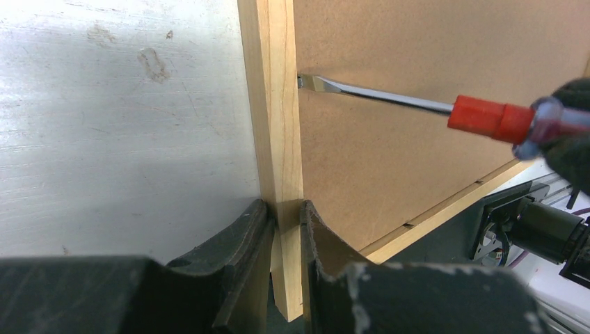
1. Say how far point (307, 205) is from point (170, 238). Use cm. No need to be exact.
Somewhere around 6 cm.
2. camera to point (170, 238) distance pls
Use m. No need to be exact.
It's about 0.13 m away.
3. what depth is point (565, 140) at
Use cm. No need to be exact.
Close to 8 cm.
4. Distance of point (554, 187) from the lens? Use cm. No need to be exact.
Maybe 42 cm.
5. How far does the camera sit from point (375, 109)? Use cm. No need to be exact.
17 cm.
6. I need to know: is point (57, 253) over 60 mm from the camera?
Yes
